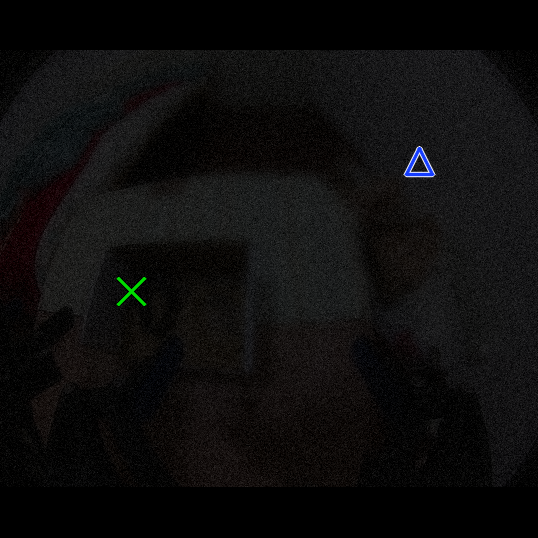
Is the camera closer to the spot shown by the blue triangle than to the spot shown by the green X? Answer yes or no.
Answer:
no
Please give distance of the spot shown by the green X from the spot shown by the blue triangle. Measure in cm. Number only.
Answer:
100
